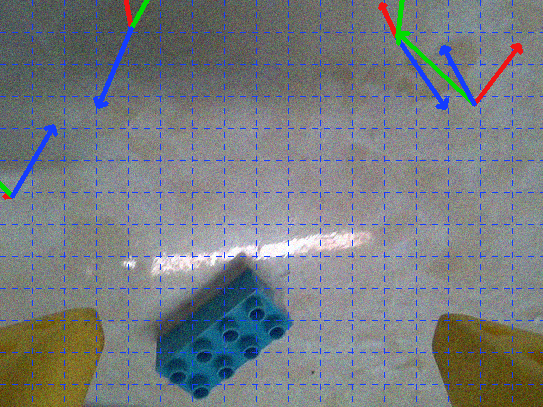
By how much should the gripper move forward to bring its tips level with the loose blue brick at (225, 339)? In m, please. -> 0.043 m
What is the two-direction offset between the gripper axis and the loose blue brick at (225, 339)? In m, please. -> left 0.020 m / down 0.052 m
